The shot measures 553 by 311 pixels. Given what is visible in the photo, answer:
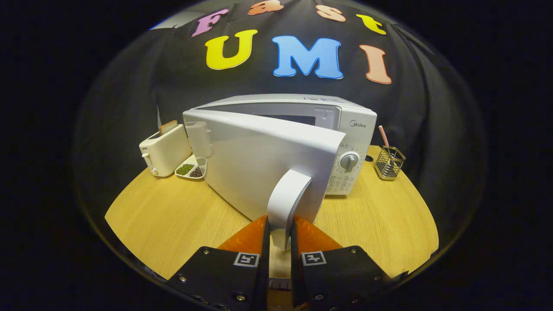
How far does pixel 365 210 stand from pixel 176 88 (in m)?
1.152

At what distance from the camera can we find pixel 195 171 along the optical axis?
0.435 meters

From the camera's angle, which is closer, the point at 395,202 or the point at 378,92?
the point at 395,202

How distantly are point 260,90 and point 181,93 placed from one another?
0.525 m

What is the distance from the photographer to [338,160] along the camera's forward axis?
0.900ft

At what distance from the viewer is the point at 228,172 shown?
0.210 m

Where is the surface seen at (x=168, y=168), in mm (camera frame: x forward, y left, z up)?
(415, 424, -31)

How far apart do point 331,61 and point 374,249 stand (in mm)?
826

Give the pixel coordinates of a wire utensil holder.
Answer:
(389, 163)

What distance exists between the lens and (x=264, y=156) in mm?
138

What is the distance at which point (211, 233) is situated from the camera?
24.9 cm

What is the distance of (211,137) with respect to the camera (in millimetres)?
193

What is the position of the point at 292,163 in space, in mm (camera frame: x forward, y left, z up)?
(120, -10, -2)

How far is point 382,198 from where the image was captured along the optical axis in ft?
1.017

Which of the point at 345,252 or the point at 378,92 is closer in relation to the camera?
the point at 345,252

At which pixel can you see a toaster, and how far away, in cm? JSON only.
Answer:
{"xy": [166, 149], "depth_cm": 40.0}

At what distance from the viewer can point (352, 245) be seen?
0.697ft

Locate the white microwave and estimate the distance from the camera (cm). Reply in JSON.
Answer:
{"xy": [345, 129], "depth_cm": 23.6}

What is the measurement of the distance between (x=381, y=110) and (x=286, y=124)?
2.436 ft

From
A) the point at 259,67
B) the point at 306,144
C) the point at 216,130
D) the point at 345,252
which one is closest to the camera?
the point at 345,252

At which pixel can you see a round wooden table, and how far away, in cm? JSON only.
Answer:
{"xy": [173, 216], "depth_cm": 27.5}
